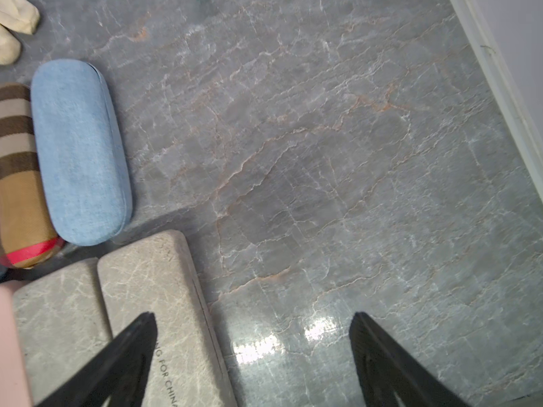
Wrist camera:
What is the depth value of the blue case at pixel x=80, y=151? A rough figure will do. Tell me briefly.
Estimated at 20 cm.
Test item: indicate whether the blue case at pixel x=80, y=151 is located left or right of the gripper. Tell me briefly.
Left, judging by the image.
How far must the end effector move forward until its tips are level with the marbled grey case at pixel x=163, y=299? A rough figure will do. Answer in a sentence.
That'd be 6 cm.
Which side of the fingers is the marbled grey case at pixel x=163, y=299 on, and how far over? A rough figure will do. Tell me briefly.
7 cm left, approximately.
up or down in the cam view to aim at the blue case at pixel x=80, y=151
Answer in a sentence.
Go up to aim at the blue case at pixel x=80, y=151.
